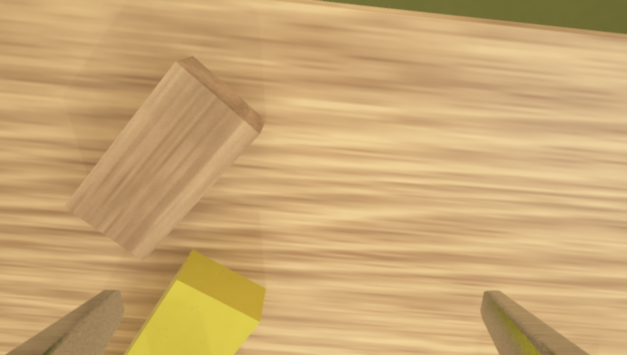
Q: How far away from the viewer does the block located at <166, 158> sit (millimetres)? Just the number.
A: 164
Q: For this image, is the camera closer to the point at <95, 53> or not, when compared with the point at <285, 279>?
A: Yep
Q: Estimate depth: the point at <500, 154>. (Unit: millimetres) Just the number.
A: 188
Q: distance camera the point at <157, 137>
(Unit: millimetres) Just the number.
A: 161
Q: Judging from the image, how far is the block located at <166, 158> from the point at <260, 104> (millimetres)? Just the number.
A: 49
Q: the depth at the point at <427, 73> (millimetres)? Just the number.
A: 173
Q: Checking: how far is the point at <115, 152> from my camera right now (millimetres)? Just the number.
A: 163
